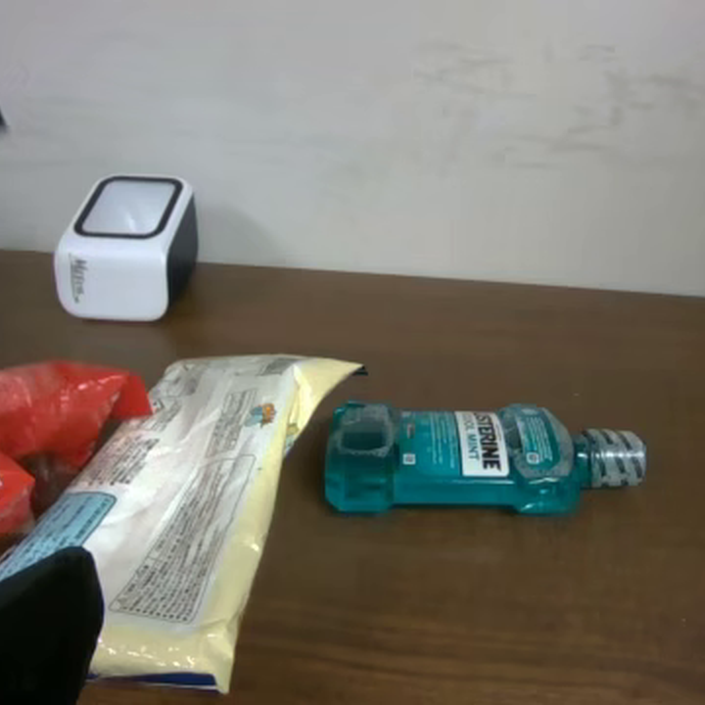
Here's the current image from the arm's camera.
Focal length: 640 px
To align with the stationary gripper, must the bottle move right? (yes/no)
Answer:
No
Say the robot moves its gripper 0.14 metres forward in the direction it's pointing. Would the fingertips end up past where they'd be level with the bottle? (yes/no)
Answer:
No
